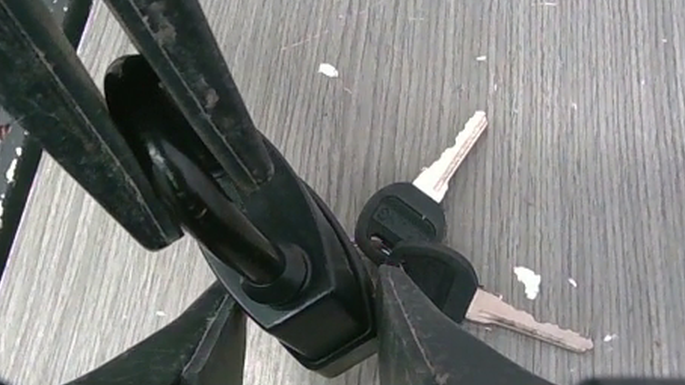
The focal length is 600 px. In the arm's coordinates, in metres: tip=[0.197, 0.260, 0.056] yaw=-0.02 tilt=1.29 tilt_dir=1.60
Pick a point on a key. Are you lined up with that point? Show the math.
Key: at (405, 213)
Going straight down, the gripper lands at: (312, 280)
Error right in the picture ~ 0.023 m
Error up in the picture ~ 0.031 m
Picture right, in the arm's axes = (cos(yaw), sin(yaw)) = (cos(-0.02), sin(-0.02)) = (1.000, -0.020)
Picture up, in the arm's axes = (-sin(yaw), cos(yaw)) = (0.020, 1.000)
Move = error right * picture right + error up * picture up = 0.023 * (1.000, -0.020) + 0.031 * (0.020, 1.000) = (0.024, 0.031) m
Target = tip + move = (0.197, 0.260) + (0.024, 0.031) = (0.221, 0.291) m
Length of the move = sqrt(0.024**2 + 0.031**2) = 0.039 m
Lined up (within 0.02 m)? 0.039 >= 0.02, so no
